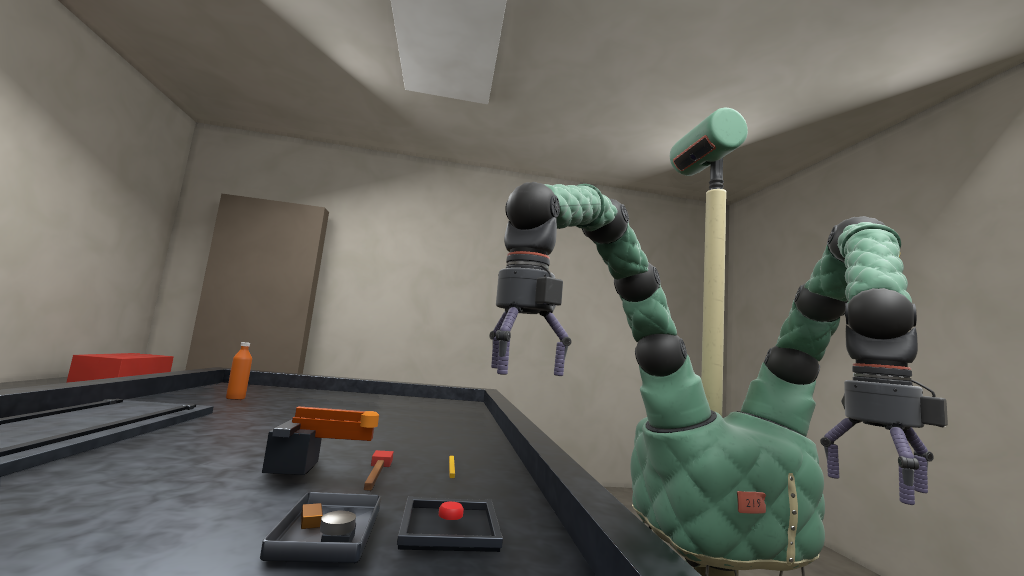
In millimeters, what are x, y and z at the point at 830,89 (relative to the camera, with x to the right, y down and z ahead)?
(1998, -1245, 2610)

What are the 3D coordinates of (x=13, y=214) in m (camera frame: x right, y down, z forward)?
(-2.825, -0.417, 2.358)

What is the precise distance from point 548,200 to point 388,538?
66.2 cm

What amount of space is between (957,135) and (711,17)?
5.811 feet

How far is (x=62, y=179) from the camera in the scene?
2.621 metres

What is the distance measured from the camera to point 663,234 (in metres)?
4.420

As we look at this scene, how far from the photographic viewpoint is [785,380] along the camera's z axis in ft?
3.434

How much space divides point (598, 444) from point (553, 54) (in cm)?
334.1

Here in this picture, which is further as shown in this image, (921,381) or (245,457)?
(921,381)

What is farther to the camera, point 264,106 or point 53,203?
point 264,106

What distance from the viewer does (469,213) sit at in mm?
4119

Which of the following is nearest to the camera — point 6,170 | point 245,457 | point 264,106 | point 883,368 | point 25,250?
point 883,368

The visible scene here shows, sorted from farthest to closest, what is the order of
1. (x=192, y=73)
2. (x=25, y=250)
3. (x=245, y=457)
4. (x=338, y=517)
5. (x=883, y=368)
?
(x=192, y=73) → (x=25, y=250) → (x=245, y=457) → (x=338, y=517) → (x=883, y=368)

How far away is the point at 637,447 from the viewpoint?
3.590 feet

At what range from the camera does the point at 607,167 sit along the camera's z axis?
396.1 centimetres

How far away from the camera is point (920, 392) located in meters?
0.554

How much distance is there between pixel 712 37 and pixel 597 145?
1342 millimetres

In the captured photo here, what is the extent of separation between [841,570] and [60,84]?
5.768 meters

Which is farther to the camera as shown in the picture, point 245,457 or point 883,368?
point 245,457

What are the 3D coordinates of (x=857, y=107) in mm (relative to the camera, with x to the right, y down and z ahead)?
(2290, -1196, 2757)

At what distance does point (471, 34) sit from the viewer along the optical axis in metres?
2.390

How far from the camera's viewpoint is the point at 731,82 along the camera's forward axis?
2.630 meters

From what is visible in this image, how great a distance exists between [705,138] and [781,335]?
54.9cm
